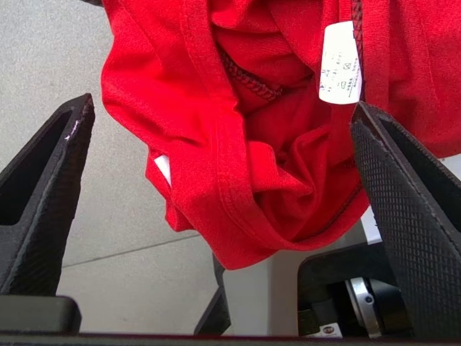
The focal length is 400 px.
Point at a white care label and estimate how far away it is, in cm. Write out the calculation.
Position in the image: (339, 71)
Opposite edges: (339, 104), (344, 22)
Apparent span = √((344 - 339)² + (104 - 22)²) = 82 px
Physical span ≈ 2.9 cm
Depth = focal length × physical span / apparent span = 400 × 2.9 / 82 = 14.1 cm
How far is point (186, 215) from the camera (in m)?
0.175
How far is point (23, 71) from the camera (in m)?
0.608
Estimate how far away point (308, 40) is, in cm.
14.4
